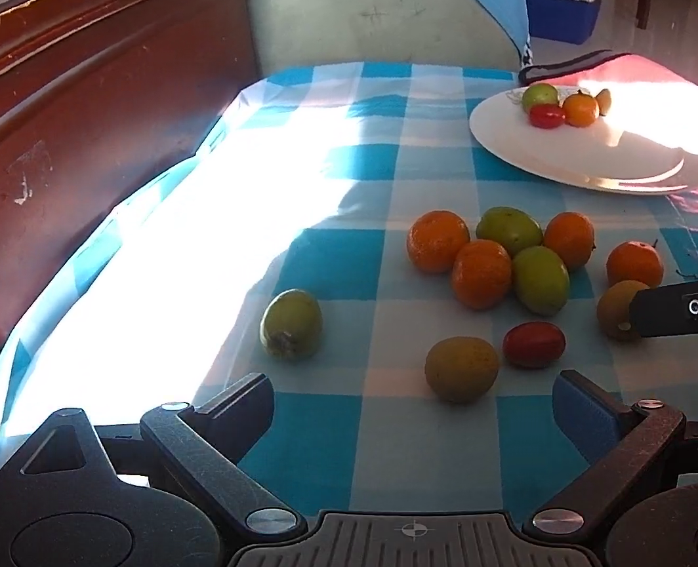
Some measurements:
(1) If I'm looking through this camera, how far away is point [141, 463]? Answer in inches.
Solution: Approximately 3.5 inches
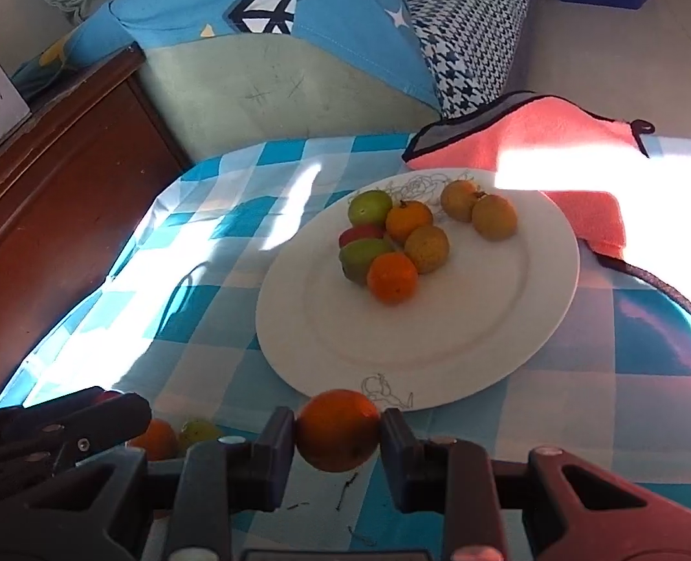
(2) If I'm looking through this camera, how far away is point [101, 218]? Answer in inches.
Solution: Approximately 18.2 inches
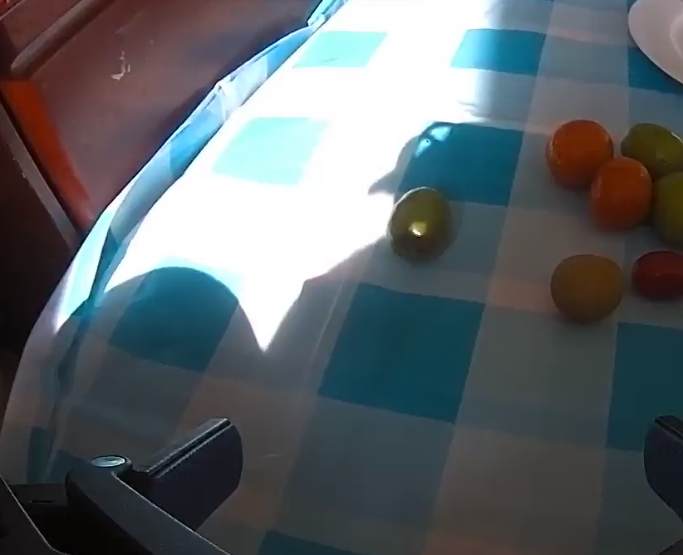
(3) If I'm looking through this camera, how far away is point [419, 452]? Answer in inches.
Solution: Approximately 8.6 inches
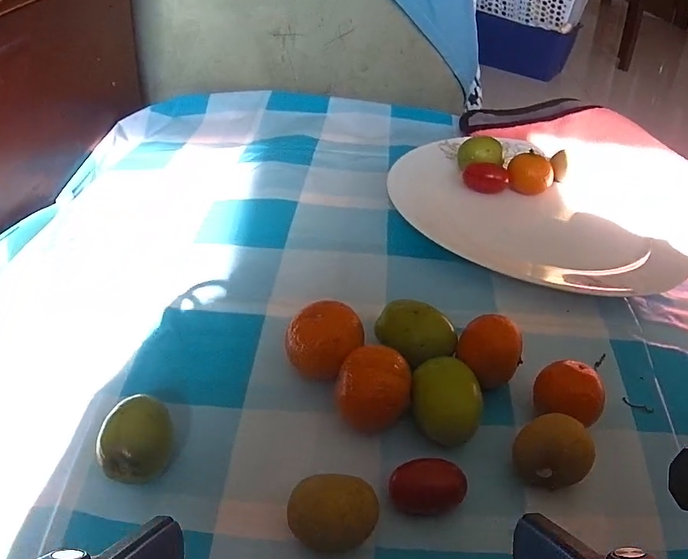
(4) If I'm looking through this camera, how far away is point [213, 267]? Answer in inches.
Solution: Approximately 11.9 inches
